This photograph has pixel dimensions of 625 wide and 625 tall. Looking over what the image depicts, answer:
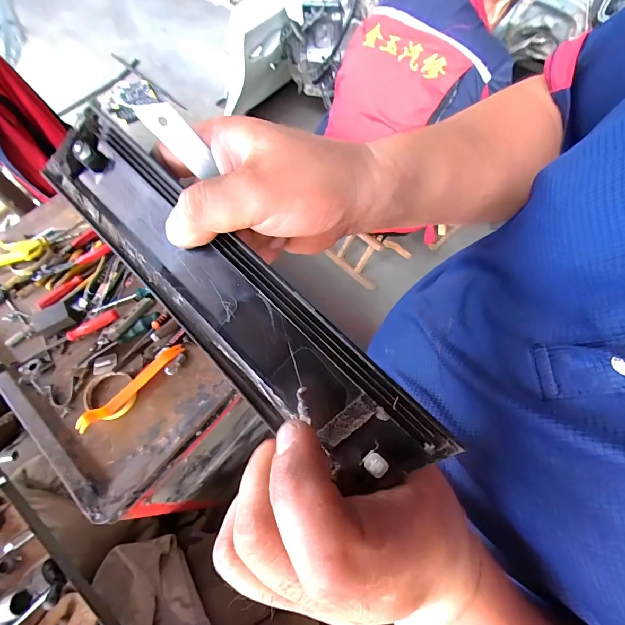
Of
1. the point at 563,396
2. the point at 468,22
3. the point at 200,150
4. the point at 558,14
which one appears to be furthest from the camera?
the point at 558,14

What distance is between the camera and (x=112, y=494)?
52.6cm

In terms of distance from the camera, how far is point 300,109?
184.8 cm

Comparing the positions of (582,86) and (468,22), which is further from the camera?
(468,22)

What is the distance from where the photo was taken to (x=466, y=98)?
0.94 metres

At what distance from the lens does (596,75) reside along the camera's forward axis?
0.23 meters

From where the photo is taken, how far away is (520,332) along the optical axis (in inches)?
7.52

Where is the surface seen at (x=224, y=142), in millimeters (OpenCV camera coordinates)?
(-48, -94, 193)

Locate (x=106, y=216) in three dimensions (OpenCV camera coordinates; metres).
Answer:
(-0.131, -0.062, 0.223)

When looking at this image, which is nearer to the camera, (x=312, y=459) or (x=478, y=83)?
(x=312, y=459)

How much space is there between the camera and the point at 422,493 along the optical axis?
0.14 m

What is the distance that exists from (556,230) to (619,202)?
0.03 meters

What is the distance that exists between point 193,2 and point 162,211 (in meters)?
2.59

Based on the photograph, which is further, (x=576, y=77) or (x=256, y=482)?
(x=576, y=77)

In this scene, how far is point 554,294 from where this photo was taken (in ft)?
0.57

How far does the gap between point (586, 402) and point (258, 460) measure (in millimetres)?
146

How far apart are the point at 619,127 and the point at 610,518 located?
176 mm

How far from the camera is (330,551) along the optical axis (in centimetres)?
9.5

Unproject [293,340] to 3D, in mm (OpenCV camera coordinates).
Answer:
(-10, 15, 179)

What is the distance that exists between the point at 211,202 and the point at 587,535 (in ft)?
0.74

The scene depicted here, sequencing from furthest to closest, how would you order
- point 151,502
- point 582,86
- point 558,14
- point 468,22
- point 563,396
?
point 558,14, point 468,22, point 151,502, point 582,86, point 563,396

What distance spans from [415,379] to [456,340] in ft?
0.15

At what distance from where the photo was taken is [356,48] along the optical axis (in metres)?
0.95
